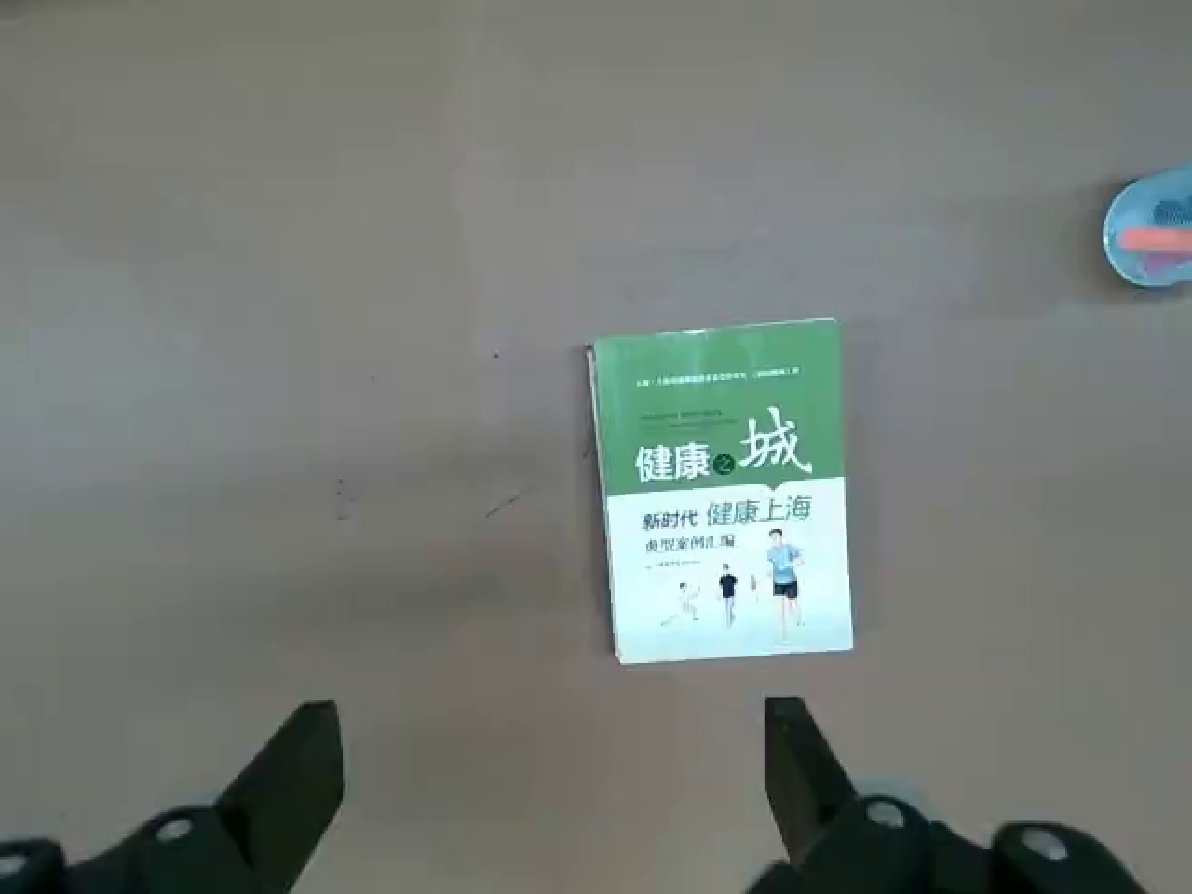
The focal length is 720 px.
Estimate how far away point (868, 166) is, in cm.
53.7
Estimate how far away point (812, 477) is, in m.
0.52
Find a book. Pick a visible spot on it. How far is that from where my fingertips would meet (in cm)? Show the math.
Where the fingertips would meet: at (558, 702), depth ≈ 15.6 cm
Book: at (717, 419), depth ≈ 51.2 cm
Forward = object depth - fingertip depth = 51.2 - 15.6 = 35.6 cm
Right of the fingertips ≈ 9.3 cm
Down from the fingertips ≈ -7.6 cm
Straight-line distance = √(forward² + right² + down²) = √(35.6² + 9.3² + (-7.6)²) = 37.6 cm
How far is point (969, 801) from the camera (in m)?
0.58
